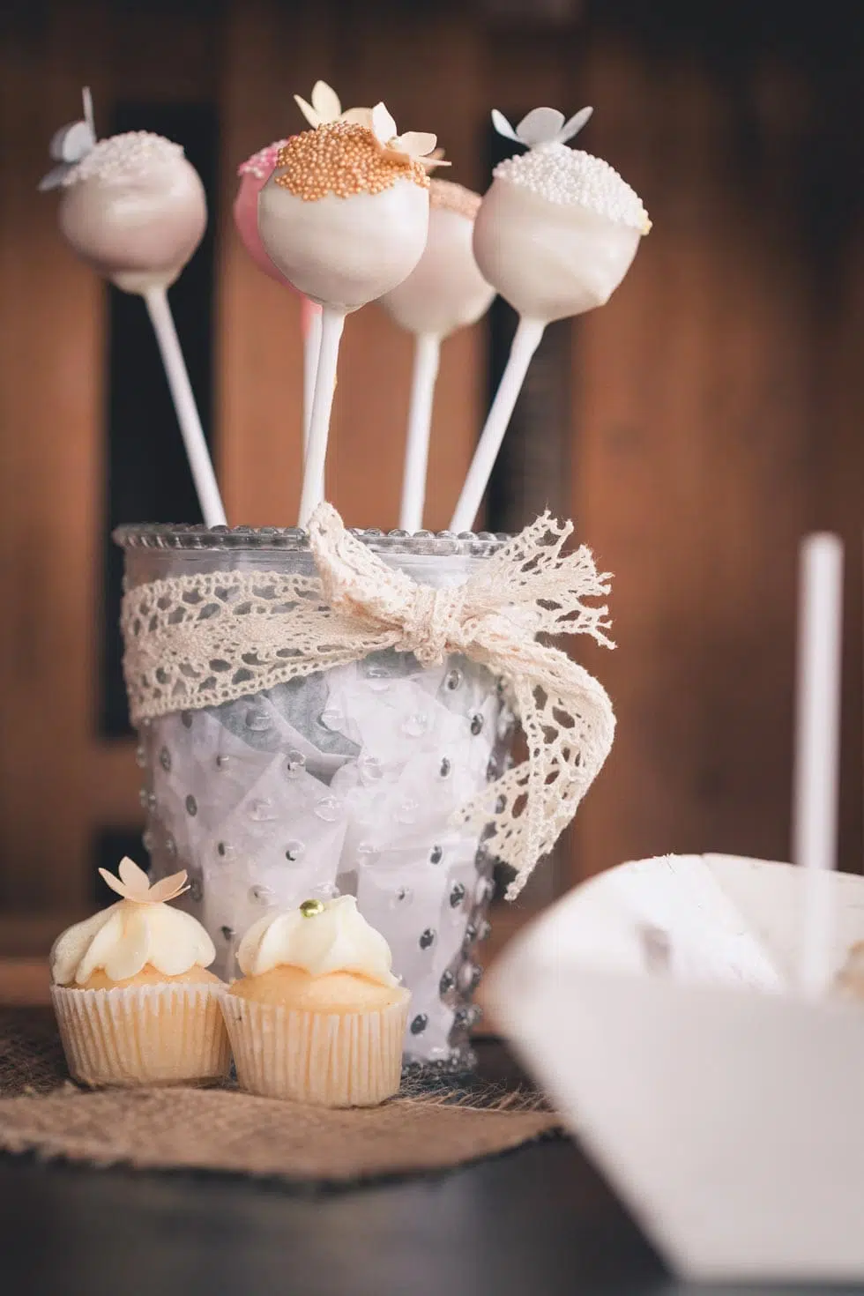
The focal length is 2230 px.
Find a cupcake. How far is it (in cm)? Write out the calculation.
Location: (138, 989)
Opposite edges: (123, 860), (152, 1083)
Span in the image = sqrt((152 - 123)^2 + (1083 - 860)^2) = 225 px
Real span ≈ 5.2 cm
Depth = focal length * real span / span in the image = 2230 * 5.2 / 225 = 51.5 cm
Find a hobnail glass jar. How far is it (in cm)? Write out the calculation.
Location: (333, 783)
Opposite edges: (220, 530), (461, 1067)
Span in the image = sqrt((461 - 220)^2 + (1067 - 530)^2) = 589 px
Real span ≈ 14.4 cm
Depth = focal length * real span / span in the image = 2230 * 14.4 / 589 = 54.5 cm
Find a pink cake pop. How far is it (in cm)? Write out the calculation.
Location: (140, 245)
Opposite edges: (85, 90), (221, 521)
Span in the image = sqrt((221 - 85)^2 + (521 - 90)^2) = 452 px
Real span ≈ 11.8 cm
Depth = focal length * real span / span in the image = 2230 * 11.8 / 452 = 58.2 cm
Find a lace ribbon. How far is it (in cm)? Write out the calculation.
Location: (398, 617)
Opposite edges: (126, 601), (607, 699)
Span in the image = sqrt((607 - 126)^2 + (699 - 601)^2) = 491 px
Real span ≈ 11.9 cm
Depth = focal length * real span / span in the image = 2230 * 11.9 / 491 = 54.0 cm
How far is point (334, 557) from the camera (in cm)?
51.8
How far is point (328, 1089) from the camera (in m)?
0.506
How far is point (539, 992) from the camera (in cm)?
40.5
